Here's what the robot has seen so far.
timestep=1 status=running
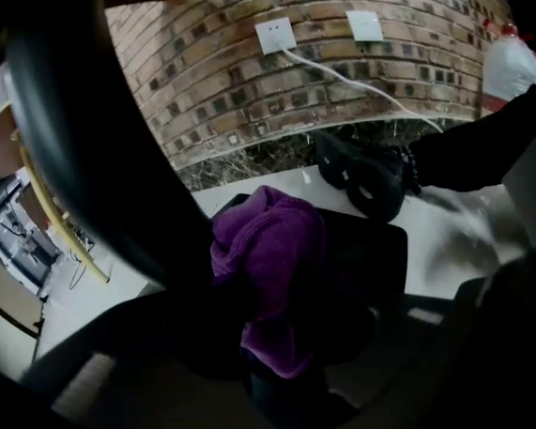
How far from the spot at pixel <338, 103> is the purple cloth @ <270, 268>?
about 0.461 m

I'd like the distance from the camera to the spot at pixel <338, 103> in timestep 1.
about 0.311 m

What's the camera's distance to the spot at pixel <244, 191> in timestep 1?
about 0.460 m

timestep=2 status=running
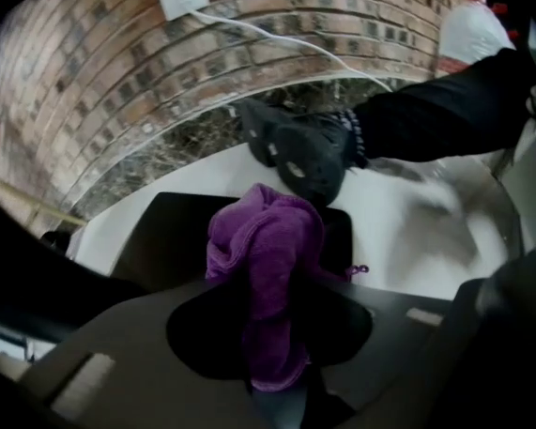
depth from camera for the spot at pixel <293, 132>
about 0.153 m

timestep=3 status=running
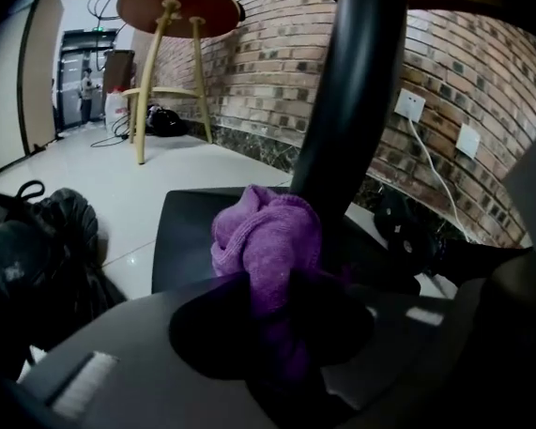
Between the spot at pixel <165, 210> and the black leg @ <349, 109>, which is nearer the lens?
the black leg @ <349, 109>

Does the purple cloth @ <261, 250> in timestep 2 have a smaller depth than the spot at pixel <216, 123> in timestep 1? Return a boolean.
true

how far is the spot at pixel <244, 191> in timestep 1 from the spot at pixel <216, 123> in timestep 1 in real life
about 0.249 m

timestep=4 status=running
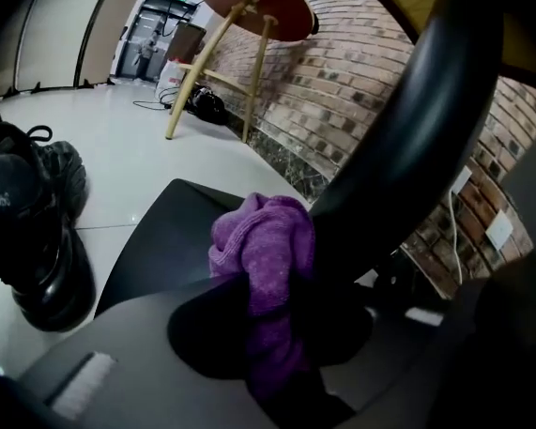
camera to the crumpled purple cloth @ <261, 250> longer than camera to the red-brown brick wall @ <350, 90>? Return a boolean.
false

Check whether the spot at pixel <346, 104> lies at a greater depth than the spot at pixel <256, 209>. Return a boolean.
true

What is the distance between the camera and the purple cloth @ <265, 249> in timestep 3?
about 0.093 m

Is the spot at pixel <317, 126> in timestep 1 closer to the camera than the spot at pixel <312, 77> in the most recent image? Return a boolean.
true

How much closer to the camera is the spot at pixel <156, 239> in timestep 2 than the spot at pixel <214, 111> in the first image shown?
0.187 m

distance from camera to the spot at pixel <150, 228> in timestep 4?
about 0.154 m

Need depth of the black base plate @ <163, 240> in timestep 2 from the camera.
about 0.181 m

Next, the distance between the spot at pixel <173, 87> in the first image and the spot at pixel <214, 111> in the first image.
about 0.178 m

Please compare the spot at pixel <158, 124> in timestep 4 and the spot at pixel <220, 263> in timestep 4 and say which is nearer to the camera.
the spot at pixel <220, 263> in timestep 4

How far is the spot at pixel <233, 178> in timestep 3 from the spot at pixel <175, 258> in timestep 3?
about 0.354 m

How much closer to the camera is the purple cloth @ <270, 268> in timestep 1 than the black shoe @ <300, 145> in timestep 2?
0.061 m

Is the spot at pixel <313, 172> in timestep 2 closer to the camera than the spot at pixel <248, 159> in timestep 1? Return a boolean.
true

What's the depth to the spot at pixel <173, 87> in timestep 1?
about 0.307 m

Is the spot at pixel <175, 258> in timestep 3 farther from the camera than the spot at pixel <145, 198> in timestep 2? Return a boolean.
false

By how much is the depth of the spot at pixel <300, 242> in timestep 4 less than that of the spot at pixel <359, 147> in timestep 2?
0.068 m

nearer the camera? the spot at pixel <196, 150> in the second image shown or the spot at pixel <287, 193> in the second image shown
the spot at pixel <287, 193> in the second image shown

